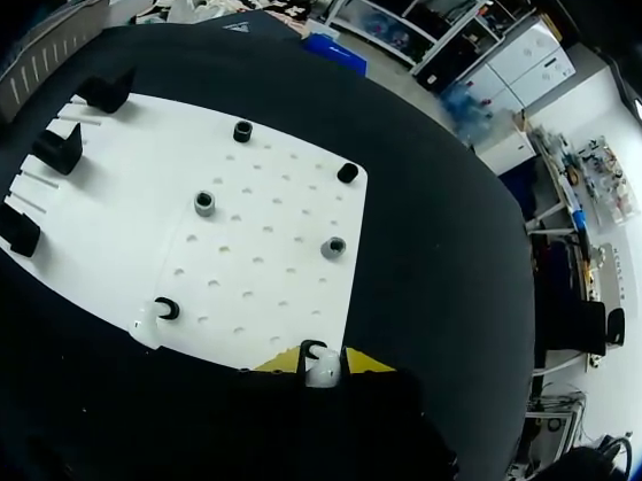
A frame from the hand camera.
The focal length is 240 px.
Farther one, the tabletop near (434, 233) or point (179, 117)?
Looks like the tabletop near (434, 233).
Depth-wise, which is further back, point (260, 156) or point (142, 296)?
Point (260, 156) is more distant.
Which of the two, point (343, 110) or point (396, 294), is further from the camera?
Point (343, 110) is further away.
Give the depth of point (454, 123) relative to the camera.
215.4 cm.
How much distance separates the camera from point (404, 358)?
I'd estimate 15.5 cm.
